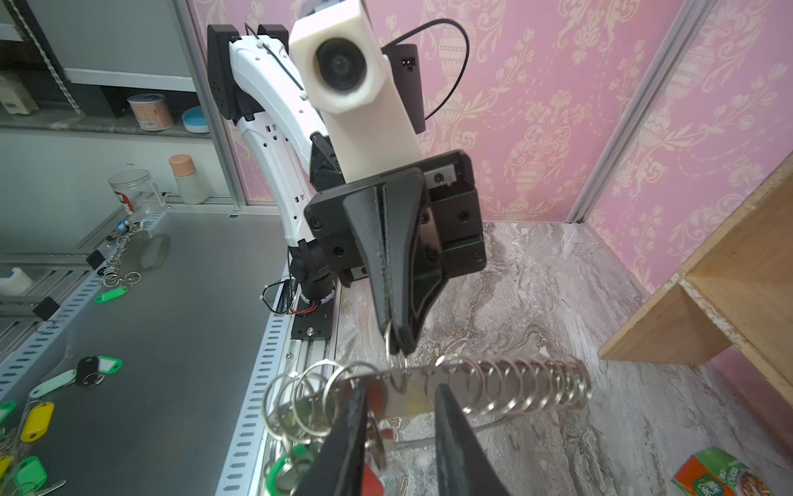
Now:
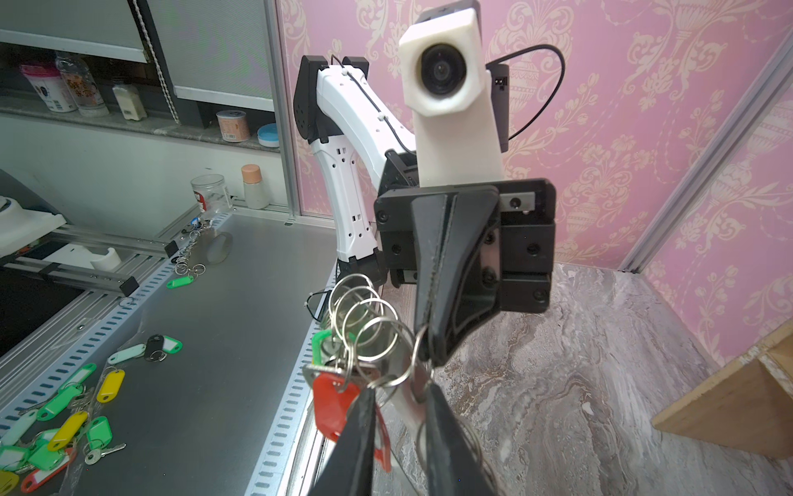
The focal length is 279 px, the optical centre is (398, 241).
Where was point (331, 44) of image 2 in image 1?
[251, 8]
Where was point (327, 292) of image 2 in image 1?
[284, 282]
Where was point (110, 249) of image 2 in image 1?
[16, 270]
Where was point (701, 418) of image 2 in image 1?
[638, 343]
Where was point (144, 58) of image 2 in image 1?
[18, 36]
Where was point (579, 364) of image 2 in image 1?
[535, 313]
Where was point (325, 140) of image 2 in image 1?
[250, 118]
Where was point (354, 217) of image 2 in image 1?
[297, 198]
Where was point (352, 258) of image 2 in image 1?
[301, 242]
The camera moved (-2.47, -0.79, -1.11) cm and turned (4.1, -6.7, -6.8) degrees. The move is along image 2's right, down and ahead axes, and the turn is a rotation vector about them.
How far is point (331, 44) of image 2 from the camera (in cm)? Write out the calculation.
Match in image 1: (251, 8)
Lens distortion: small, but non-square pixels can throw off triangulation
Depth by eye ≈ 61.1 cm
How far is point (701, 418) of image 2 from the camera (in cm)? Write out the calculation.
Match in image 1: (638, 343)
Lens distortion: small, but non-square pixels can throw off triangulation
Depth by eye ≈ 43.4 cm
